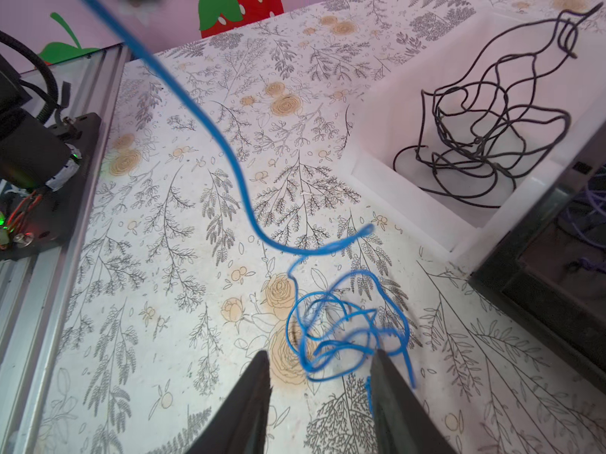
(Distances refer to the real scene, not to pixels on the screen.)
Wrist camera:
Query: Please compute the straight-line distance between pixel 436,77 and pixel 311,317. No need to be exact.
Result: About 21 centimeters
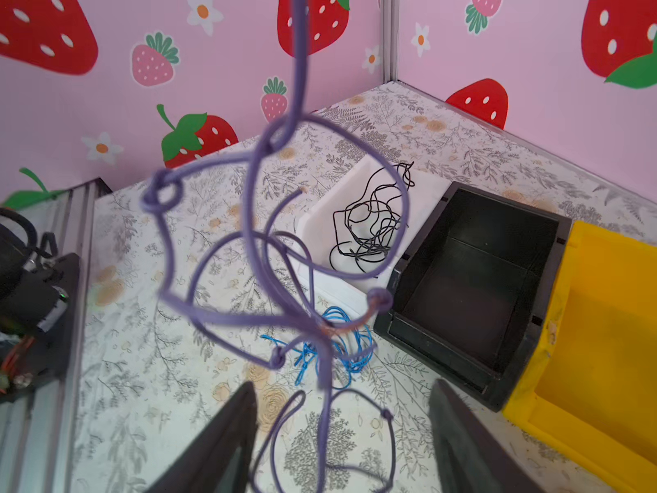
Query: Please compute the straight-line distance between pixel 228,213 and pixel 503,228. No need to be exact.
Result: About 40 centimeters
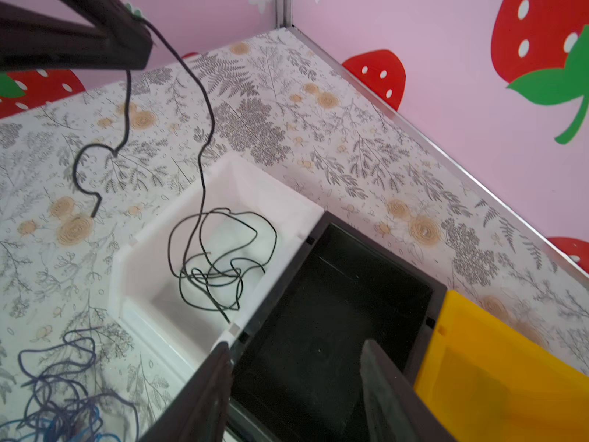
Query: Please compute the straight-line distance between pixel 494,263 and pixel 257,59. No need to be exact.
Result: About 50 centimeters
